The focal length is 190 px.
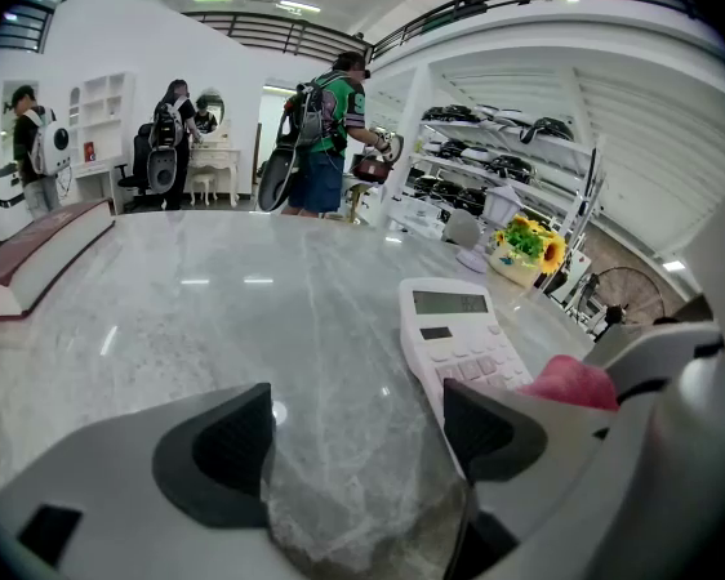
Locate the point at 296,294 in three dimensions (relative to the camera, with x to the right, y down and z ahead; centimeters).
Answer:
(-6.2, 0.4, 17.6)

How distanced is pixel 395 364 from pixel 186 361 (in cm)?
14.5

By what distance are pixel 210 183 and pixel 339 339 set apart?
10.827 ft

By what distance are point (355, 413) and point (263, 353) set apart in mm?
70

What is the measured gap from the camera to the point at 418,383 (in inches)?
5.22

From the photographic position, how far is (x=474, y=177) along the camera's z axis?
1.664m

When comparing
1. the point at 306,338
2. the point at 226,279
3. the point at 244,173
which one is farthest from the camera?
the point at 244,173

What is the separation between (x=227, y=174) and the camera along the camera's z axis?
7.095 feet

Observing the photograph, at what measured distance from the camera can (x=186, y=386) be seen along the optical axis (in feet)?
0.269

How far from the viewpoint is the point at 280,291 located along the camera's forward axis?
17.2cm

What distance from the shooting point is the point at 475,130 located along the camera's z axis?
4.661 ft

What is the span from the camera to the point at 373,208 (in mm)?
2806

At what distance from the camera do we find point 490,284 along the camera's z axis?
0.356 meters

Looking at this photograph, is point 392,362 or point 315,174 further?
point 315,174

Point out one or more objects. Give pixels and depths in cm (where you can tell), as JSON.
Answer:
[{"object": "white calculator", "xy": [454, 329], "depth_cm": 15.1}, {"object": "marble desk", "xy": [173, 324]}]

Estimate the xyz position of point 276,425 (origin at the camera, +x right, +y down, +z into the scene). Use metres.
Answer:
(-0.045, 0.072, 0.086)

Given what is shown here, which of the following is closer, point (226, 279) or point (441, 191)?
point (226, 279)

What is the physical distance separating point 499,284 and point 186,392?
1.649ft
